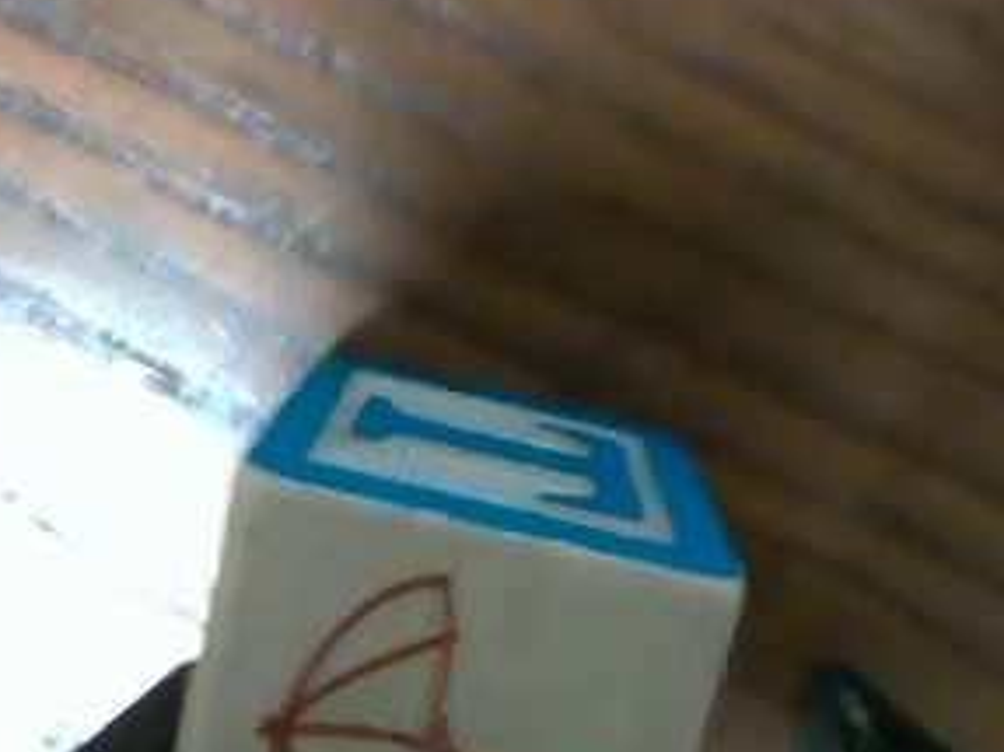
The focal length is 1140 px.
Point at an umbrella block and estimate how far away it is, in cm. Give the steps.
Pixel: (484, 582)
Edges: (211, 630), (698, 742)
Size in the image = √((698 − 211)² + (742 − 630)²) = 500 px
Real size ≈ 2.9 cm
Depth = focal length × real size / size in the image = 1140 × 2.9 / 500 = 6.6 cm
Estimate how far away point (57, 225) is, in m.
0.090
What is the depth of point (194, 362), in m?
0.092
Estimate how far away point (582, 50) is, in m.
0.086
